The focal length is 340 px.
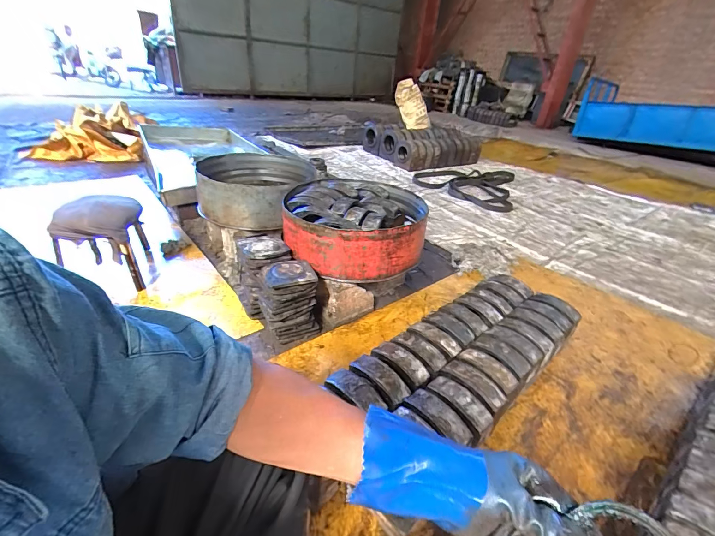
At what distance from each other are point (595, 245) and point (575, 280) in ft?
1.95

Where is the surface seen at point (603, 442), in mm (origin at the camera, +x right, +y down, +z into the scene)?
(718, 510, 994)

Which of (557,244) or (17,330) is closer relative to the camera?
(17,330)

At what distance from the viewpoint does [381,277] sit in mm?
1280

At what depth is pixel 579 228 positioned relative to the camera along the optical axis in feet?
8.09

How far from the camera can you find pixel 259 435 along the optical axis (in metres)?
0.36

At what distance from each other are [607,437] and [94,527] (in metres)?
1.24

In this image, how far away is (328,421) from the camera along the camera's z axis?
0.37 m

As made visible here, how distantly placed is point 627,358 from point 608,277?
2.357ft

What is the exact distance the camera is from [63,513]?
0.789ft

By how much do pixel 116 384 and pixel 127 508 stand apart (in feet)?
0.71

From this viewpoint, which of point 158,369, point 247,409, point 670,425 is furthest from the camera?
point 670,425

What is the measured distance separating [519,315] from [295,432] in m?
1.03

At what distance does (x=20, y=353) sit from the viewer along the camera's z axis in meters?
0.20

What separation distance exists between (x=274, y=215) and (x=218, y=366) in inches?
50.23

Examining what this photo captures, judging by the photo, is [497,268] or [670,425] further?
[497,268]

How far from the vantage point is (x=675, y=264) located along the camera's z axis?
205.9cm

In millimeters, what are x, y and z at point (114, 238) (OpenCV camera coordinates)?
(-937, -115, 1312)

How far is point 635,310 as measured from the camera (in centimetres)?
160.2

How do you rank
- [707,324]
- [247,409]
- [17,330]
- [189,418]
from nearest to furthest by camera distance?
[17,330] < [189,418] < [247,409] < [707,324]

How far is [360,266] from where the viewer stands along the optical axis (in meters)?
1.23

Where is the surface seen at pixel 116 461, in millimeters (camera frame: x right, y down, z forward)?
(-205, 165, 290)

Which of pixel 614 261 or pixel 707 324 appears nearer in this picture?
pixel 707 324
